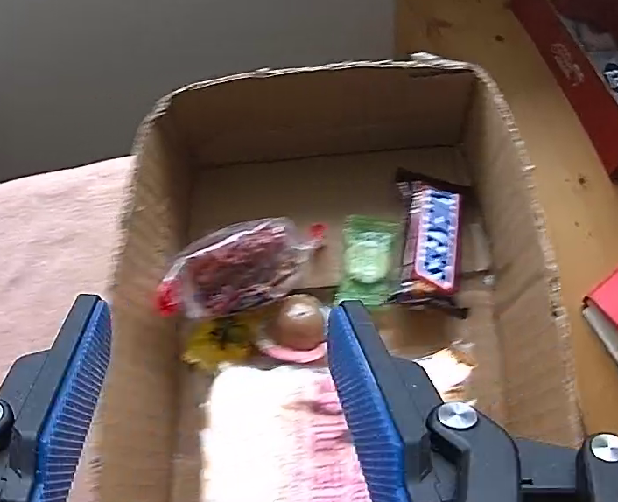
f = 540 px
How far apart are the spot at pixel (462,108) and the pink-printed bread pack at (298,460) in real space, point to point?
A) 61 millimetres
B) 105 millimetres
C) 182 millimetres
=> C) 182 millimetres
Which object lies further away from the lens, the pink-printed bread pack at (298,460) or the spot at pixel (277,306)?
A) the spot at pixel (277,306)
B) the pink-printed bread pack at (298,460)
=> A) the spot at pixel (277,306)
Find the real distance, not the image one, between the spot at pixel (278,435) and the spot at pixel (479,122).
A) 716 millimetres
B) 351 millimetres
C) 172 millimetres
=> C) 172 millimetres
